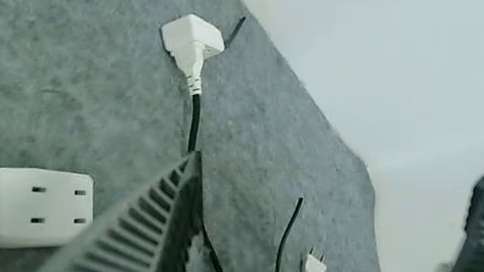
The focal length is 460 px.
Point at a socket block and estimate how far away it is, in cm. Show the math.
Position in the image: (28, 207)
Endpoints: (22, 168), (22, 246)
Size in the image = 246 − 168 = 78 px
Physical size ≈ 2.9 cm
Depth = focal length × physical size / size in the image = 460 × 2.9 / 78 = 17.1 cm
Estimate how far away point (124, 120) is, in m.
0.275
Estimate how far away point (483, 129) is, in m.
0.697
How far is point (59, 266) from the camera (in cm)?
8.2
